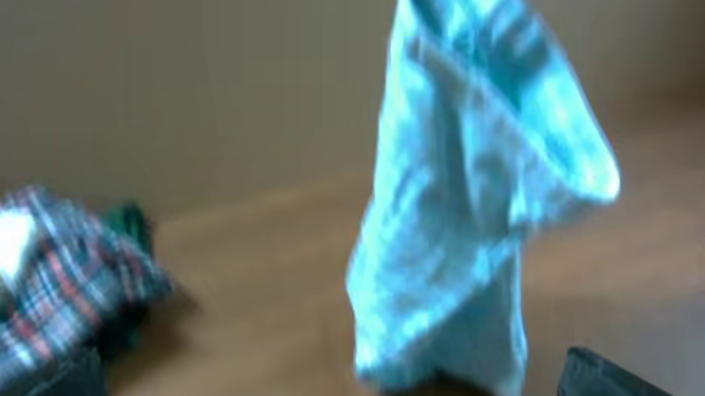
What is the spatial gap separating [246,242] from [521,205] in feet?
1.24

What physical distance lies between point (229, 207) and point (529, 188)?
0.47 meters

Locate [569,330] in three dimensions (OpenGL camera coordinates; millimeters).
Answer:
(157, -96, -342)

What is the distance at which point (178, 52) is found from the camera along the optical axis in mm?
524

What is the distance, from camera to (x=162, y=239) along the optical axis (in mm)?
556

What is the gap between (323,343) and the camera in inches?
14.35

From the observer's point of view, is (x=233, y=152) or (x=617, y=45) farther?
(x=617, y=45)

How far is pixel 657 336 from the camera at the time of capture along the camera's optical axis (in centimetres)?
32.7

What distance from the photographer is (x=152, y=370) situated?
0.36 metres

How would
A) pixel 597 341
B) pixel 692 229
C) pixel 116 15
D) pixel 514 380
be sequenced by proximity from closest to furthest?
pixel 514 380
pixel 597 341
pixel 692 229
pixel 116 15

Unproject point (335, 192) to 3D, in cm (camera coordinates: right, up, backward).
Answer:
(-2.3, 0.6, -60.5)

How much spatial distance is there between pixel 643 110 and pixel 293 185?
526 millimetres

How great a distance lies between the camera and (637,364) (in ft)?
1.01

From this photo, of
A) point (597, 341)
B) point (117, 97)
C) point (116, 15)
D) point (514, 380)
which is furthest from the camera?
point (117, 97)

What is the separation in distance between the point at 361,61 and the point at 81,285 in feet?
1.35

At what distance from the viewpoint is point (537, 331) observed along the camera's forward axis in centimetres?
34.6

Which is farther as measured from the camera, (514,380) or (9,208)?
(9,208)

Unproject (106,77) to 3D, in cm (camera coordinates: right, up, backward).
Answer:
(-27.2, 13.4, -51.0)

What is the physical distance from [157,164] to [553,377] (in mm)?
481

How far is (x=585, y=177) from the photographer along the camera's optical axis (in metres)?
0.19

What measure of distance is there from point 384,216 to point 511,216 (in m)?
0.07

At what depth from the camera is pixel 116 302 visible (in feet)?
1.14
